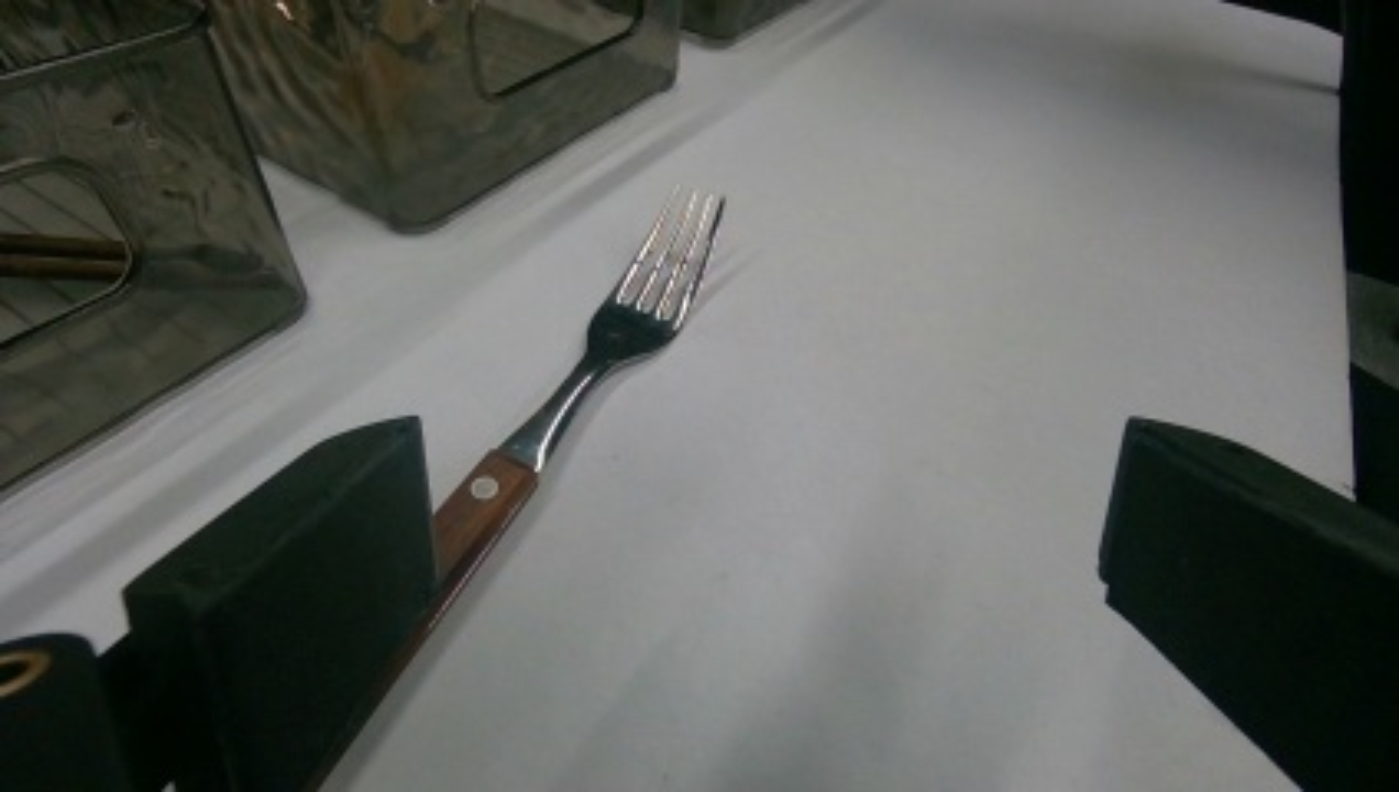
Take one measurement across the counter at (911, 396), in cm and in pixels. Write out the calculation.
Real size ≈ 32.6 cm
Endpoints: (176, 396), (1347, 396)
Size in the image = 1347 - 176 = 1171 px
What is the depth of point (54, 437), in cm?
15.3
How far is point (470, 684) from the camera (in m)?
0.14
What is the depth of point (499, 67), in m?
0.22
